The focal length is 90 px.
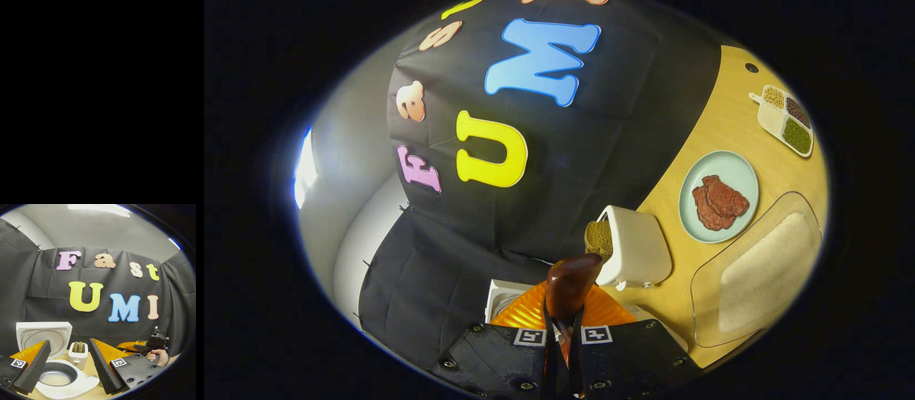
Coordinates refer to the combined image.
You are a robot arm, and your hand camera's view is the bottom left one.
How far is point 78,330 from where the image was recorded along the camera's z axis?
2.694ft

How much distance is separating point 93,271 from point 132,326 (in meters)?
0.809

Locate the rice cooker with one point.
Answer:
[57,372]

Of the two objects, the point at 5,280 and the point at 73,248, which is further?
the point at 73,248

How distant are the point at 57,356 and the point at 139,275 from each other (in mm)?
1176

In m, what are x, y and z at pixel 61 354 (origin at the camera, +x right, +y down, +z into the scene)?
(-0.170, 0.329, 0.367)

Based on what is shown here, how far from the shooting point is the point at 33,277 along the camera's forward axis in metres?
0.797

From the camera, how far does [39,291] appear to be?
2.577 ft

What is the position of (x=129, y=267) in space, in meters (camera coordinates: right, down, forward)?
(0.427, -0.471, 0.964)

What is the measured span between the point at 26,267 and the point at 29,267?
2.28 inches

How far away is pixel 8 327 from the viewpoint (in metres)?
0.434

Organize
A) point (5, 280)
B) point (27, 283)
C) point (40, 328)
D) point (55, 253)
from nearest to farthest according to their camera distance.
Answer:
point (40, 328)
point (5, 280)
point (27, 283)
point (55, 253)

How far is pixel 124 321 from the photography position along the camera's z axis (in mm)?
895

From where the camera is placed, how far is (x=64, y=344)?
0.371m

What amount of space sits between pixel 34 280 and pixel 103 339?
1095 millimetres

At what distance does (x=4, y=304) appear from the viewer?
417mm

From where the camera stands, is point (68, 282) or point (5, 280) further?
point (68, 282)

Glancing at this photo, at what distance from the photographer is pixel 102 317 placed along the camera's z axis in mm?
871
